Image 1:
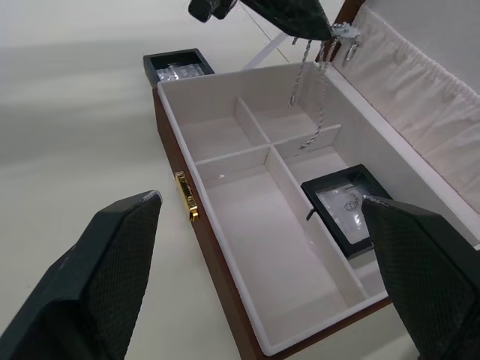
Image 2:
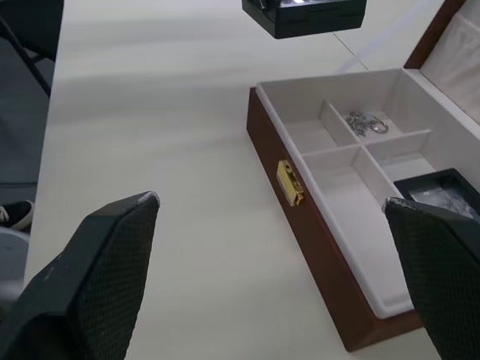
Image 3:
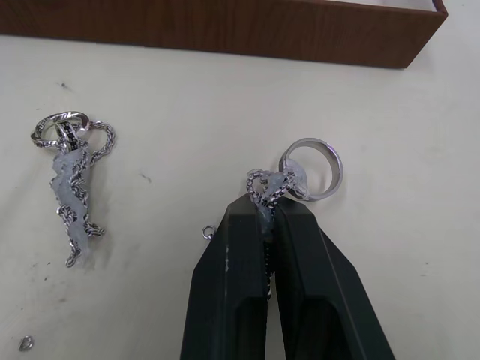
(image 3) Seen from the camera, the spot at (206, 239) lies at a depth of 93mm.
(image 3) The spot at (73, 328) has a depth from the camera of 80mm.
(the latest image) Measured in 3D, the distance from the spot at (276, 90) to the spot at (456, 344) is 107mm.
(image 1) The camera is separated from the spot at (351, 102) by 271mm.
